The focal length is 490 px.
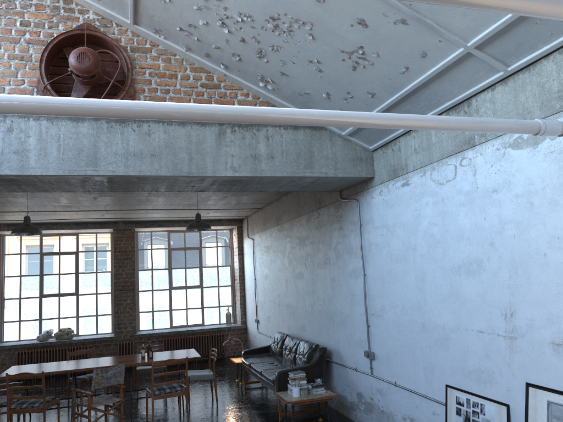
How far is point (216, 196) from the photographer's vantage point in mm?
10217

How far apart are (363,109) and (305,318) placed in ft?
15.9

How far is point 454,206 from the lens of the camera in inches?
192

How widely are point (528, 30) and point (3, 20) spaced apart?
17.7 feet

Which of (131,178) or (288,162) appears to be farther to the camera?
(288,162)

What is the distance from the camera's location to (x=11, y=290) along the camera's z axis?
13.1 meters

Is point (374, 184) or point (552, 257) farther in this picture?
point (374, 184)

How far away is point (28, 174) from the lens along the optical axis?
526 cm

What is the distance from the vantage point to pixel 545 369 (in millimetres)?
3839

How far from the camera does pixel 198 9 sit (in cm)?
499

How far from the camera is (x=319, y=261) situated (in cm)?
848

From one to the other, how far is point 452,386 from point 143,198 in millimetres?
7033

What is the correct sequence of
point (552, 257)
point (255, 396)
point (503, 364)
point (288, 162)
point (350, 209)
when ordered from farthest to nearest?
point (255, 396)
point (350, 209)
point (288, 162)
point (503, 364)
point (552, 257)

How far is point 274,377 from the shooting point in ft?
25.4

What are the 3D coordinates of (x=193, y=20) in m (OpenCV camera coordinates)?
(-0.95, -2.05, 5.23)

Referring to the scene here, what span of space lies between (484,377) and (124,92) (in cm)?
490

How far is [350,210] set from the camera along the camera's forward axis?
723 centimetres

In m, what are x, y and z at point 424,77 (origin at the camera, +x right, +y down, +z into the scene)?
(1.34, -1.26, 4.59)

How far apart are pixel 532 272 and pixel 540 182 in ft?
2.38

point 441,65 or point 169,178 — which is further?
point 169,178

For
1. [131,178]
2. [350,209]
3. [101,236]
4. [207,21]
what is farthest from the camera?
[101,236]

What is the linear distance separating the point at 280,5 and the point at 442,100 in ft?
6.04

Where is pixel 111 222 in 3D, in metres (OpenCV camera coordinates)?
(-4.63, 0.31, 13.31)
